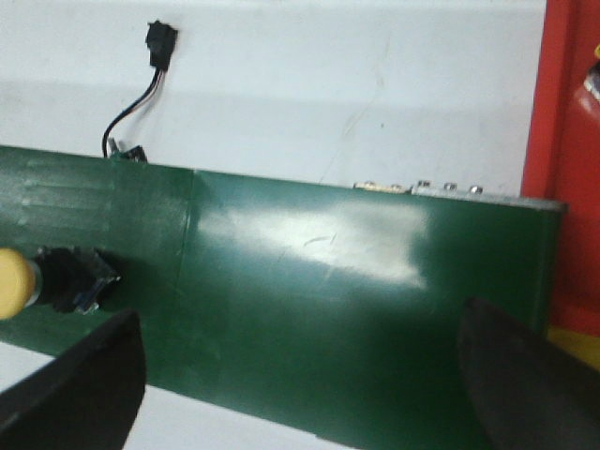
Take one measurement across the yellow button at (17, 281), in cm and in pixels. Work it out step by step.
Real span ≈ 3.4 cm
Edges: (17, 252), (17, 313)
Span in pixels = 313 - 252 = 61 px
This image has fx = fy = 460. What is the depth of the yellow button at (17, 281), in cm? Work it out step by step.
Depth = focal length * real span / span in pixels = 460 * 3.4 / 61 = 25.6 cm
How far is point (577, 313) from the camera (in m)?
0.27
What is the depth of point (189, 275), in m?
0.30
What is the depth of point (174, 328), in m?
0.30
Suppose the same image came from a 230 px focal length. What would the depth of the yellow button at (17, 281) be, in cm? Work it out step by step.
Depth = focal length * real span / span in pixels = 230 * 3.4 / 61 = 12.8 cm
